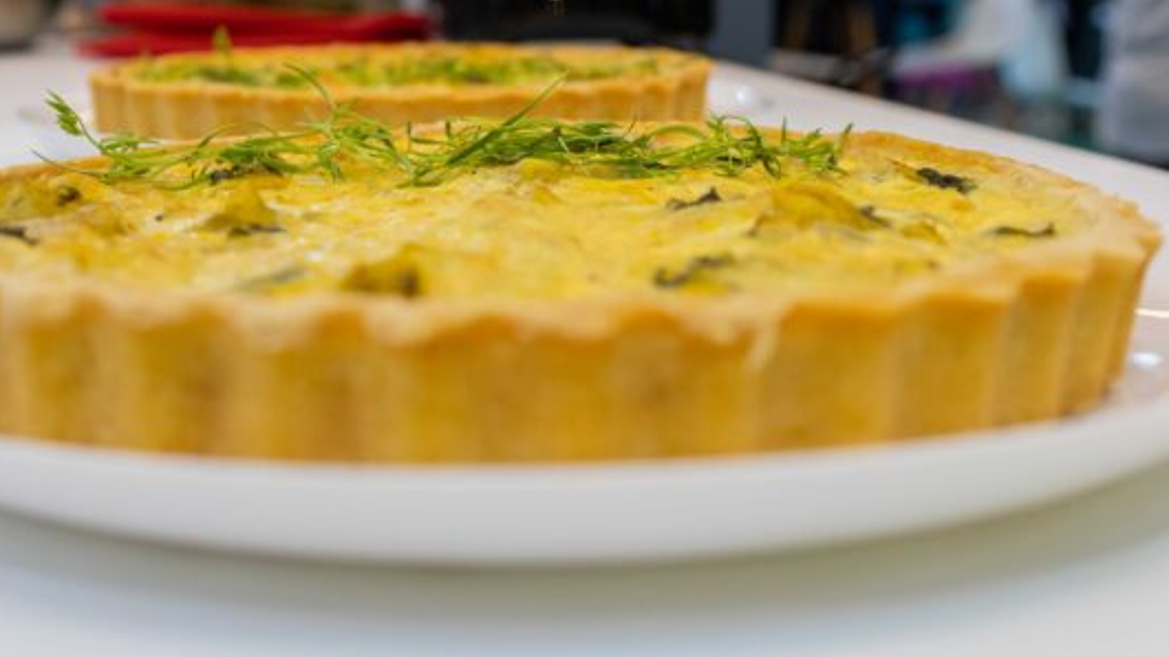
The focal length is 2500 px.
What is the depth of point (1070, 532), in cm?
47.3
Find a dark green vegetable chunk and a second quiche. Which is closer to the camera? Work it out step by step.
Dark green vegetable chunk: pixel (691, 272), depth ≈ 50.2 cm
Second quiche: pixel (395, 87), depth ≈ 89.4 cm
Compare the depths: 50.2 < 89.4
Closer: dark green vegetable chunk
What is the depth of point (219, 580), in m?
0.455
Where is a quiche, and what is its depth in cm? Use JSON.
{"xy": [503, 292], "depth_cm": 48.6}
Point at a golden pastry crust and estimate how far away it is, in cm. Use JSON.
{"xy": [512, 347], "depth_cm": 45.3}
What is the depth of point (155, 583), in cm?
45.5
